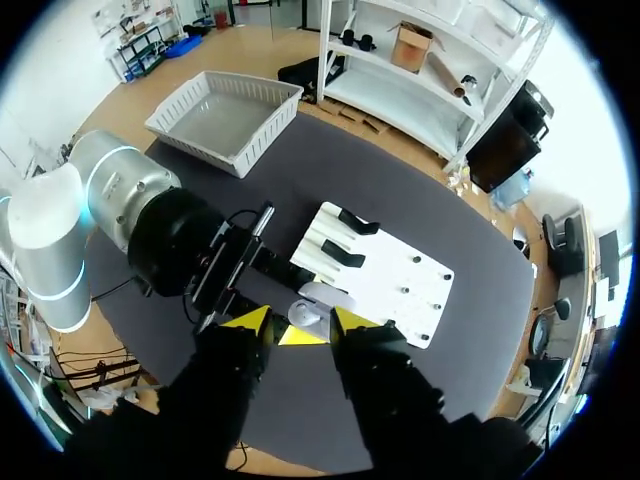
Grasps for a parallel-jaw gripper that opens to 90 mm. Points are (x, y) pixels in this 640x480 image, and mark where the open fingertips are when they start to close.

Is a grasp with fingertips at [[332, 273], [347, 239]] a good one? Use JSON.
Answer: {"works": true}

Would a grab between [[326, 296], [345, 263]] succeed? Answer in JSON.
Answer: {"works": false, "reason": "finger_hits_object"}

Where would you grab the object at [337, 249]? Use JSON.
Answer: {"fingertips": [[334, 268], [345, 245]]}

